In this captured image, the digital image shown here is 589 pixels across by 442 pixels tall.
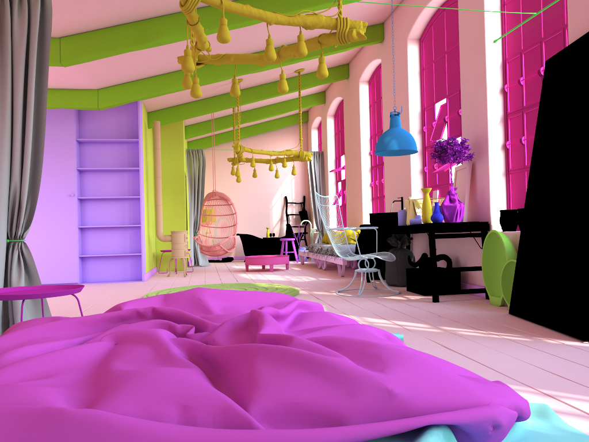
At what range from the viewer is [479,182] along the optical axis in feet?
18.3

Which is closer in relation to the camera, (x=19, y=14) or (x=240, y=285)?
(x=19, y=14)

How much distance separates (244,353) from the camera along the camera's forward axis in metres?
1.43

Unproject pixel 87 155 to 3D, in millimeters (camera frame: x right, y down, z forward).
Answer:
(-3443, -1182, 8470)

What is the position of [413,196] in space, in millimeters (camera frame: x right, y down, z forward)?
(1726, -441, 7414)

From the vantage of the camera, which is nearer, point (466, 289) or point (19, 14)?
point (19, 14)

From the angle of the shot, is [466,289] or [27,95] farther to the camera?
[466,289]

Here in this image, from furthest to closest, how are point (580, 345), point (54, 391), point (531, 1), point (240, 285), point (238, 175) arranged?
point (238, 175) > point (240, 285) > point (531, 1) > point (580, 345) > point (54, 391)

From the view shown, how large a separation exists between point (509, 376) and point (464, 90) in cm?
408

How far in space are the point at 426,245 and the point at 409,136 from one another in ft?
5.34

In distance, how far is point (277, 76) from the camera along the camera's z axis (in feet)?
32.0

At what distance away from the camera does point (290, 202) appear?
14.3m

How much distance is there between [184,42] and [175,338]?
572 cm

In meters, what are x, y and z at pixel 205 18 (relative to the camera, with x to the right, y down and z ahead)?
(-1.02, -2.37, 5.81)

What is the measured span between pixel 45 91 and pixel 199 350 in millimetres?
3101

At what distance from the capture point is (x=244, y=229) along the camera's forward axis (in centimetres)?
1413

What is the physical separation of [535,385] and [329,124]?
10.4 m

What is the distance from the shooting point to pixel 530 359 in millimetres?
2915

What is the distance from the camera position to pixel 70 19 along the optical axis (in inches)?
205

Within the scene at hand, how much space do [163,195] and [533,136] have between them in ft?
24.8

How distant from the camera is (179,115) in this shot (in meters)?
9.72

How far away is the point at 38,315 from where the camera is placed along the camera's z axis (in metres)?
3.79

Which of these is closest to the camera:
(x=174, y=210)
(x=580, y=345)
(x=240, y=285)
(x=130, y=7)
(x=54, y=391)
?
(x=54, y=391)
